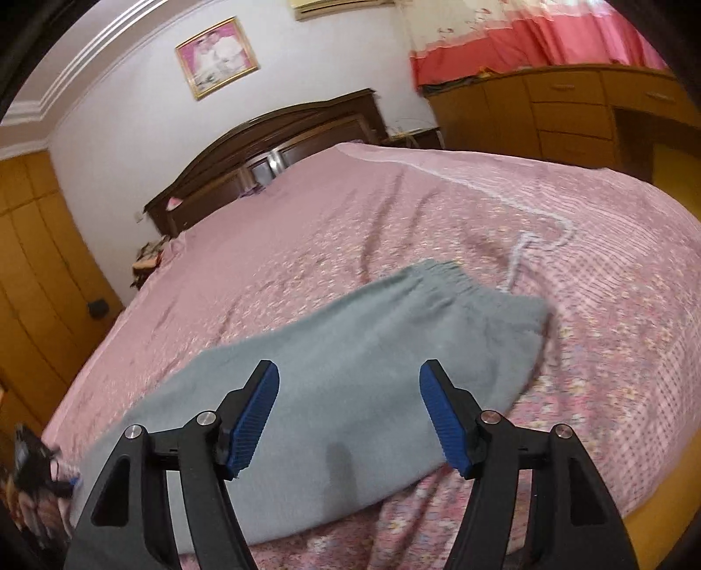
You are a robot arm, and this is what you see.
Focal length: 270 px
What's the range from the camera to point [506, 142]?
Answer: Estimated at 1326 mm.
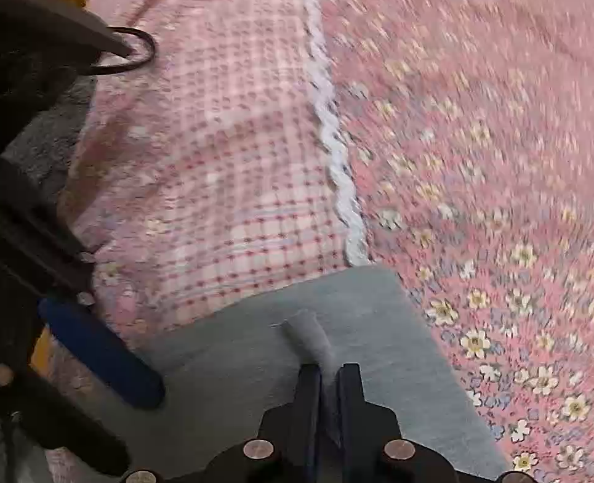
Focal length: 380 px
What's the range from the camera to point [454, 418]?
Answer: Estimated at 115 mm.
